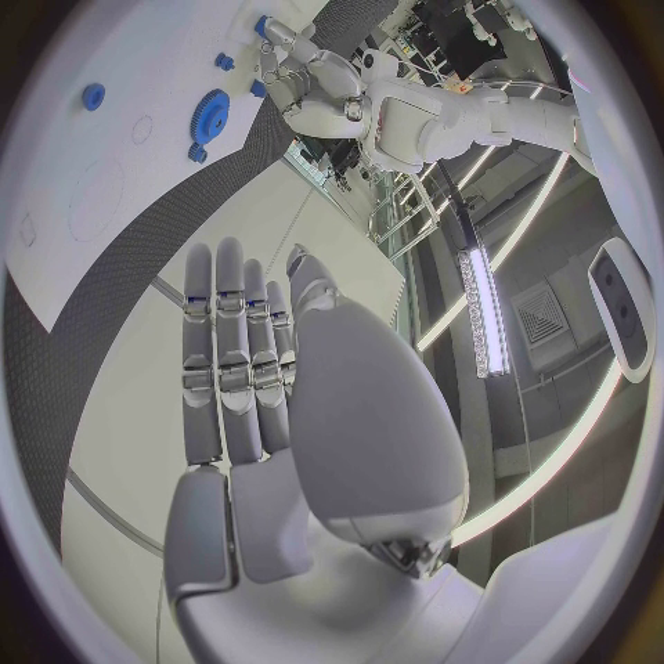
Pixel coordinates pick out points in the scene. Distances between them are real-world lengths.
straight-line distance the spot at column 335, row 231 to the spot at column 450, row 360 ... 7ft
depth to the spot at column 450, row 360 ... 7ft
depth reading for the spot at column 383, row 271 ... 5ft
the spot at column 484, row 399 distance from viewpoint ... 5ft
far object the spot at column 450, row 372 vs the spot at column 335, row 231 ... the spot at column 450, row 372
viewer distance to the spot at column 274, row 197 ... 4ft
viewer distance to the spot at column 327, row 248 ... 4ft
